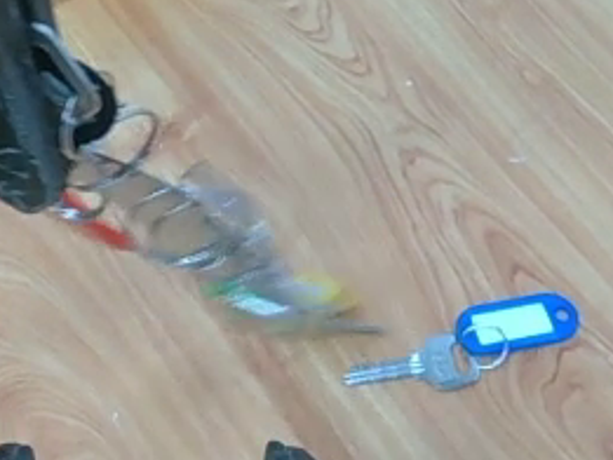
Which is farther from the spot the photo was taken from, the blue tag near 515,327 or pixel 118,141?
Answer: pixel 118,141
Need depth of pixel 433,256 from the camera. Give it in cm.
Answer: 44.3 centimetres
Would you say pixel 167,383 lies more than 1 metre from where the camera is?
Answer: nope
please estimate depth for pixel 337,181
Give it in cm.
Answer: 46.7 centimetres
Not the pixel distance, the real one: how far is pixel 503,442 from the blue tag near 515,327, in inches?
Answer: 1.9 inches
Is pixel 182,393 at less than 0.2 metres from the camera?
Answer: nope
